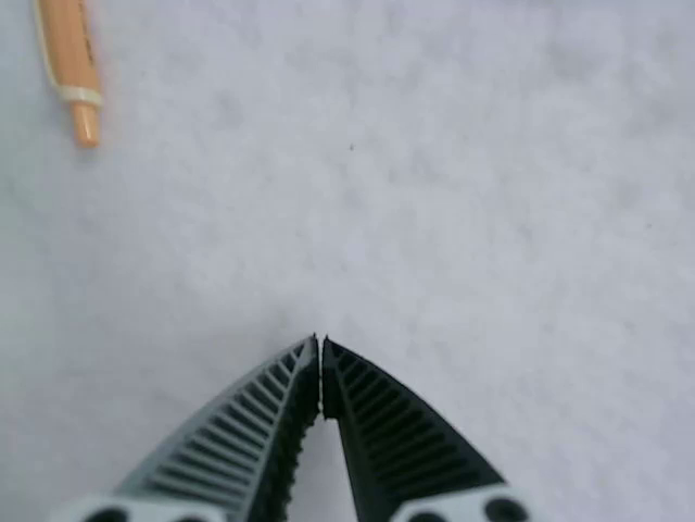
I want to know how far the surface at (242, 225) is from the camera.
160 millimeters.
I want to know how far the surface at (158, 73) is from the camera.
159 millimeters.
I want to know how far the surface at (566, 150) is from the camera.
162 millimeters.
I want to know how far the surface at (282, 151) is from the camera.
159 millimeters.
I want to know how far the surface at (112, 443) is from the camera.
159 millimeters.
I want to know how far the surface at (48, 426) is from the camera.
159 millimeters.
